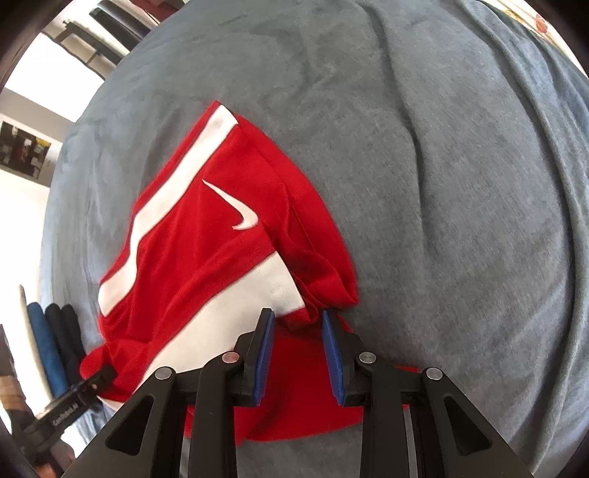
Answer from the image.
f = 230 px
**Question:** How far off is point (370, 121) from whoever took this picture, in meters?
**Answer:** 0.127

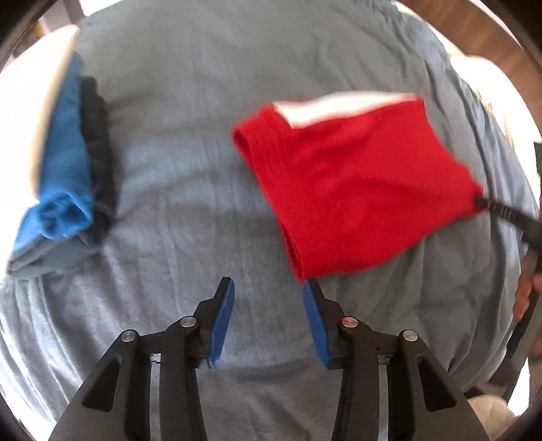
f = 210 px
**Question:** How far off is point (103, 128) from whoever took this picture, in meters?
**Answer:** 0.147

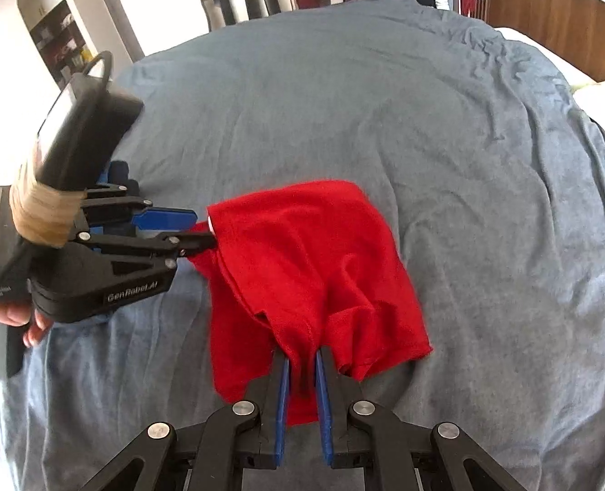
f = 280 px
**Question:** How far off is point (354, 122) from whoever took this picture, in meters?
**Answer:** 0.344

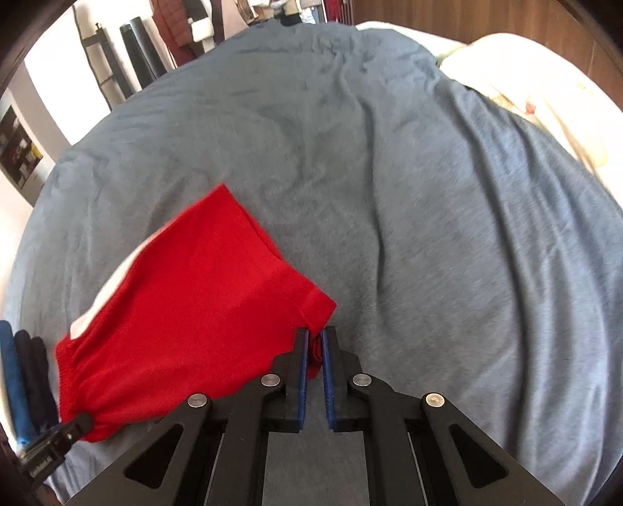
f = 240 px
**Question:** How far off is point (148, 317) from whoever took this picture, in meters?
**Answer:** 0.159

